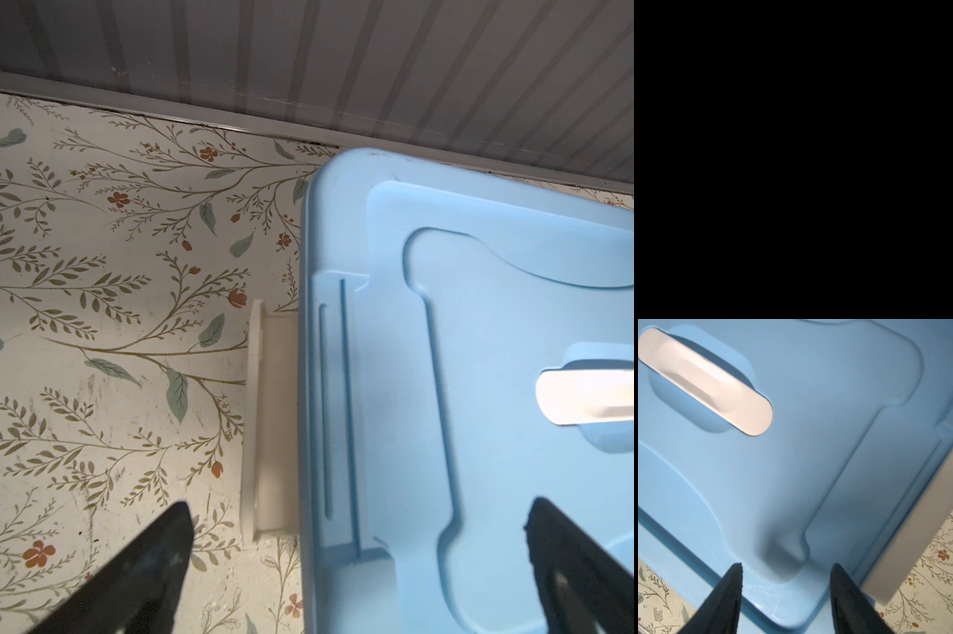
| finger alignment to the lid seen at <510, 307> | Right 8 cm / up 1 cm. |
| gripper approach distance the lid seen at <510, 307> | 10 cm. |
